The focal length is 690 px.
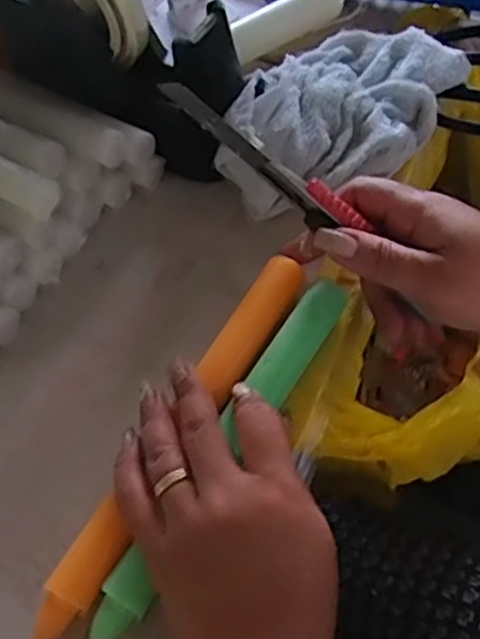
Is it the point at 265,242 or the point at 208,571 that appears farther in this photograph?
the point at 265,242

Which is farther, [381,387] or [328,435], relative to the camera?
[381,387]

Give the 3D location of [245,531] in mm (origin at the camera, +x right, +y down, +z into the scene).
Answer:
(2, 84, 277)

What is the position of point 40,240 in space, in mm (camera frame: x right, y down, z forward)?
(-117, -47, 410)

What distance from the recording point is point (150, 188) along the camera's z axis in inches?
17.85

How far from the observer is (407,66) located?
1.446ft

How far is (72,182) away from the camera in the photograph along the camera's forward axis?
0.432 meters

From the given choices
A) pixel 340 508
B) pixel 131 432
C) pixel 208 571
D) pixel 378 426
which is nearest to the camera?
pixel 208 571

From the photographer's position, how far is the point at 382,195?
0.346m

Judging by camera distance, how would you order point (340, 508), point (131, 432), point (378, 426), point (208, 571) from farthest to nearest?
point (340, 508) → point (378, 426) → point (131, 432) → point (208, 571)

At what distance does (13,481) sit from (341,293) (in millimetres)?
198

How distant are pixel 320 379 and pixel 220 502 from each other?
110 millimetres

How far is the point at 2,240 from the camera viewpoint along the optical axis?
0.404 metres

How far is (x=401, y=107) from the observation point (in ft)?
1.418

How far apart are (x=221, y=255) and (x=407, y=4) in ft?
0.824

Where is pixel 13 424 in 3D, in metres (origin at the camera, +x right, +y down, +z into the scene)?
(-0.123, 0.057, 0.385)

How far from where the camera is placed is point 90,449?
0.375 metres

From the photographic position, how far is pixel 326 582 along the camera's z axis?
27.7cm

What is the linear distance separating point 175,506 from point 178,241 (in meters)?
0.185

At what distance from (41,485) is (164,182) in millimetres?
206

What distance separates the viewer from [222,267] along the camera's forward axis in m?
0.414

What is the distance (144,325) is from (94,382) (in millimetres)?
42
